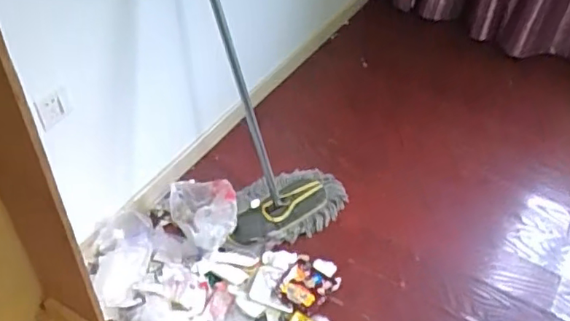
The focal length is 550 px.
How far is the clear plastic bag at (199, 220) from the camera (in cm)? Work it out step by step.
Edge pixels: (209, 181), (209, 252)
Physical size ≈ 21.8 cm
Size in the image = 252 - 181 = 71 px
Depth = focal length × physical size / size in the image = 550 × 21.8 / 71 = 168.9 cm
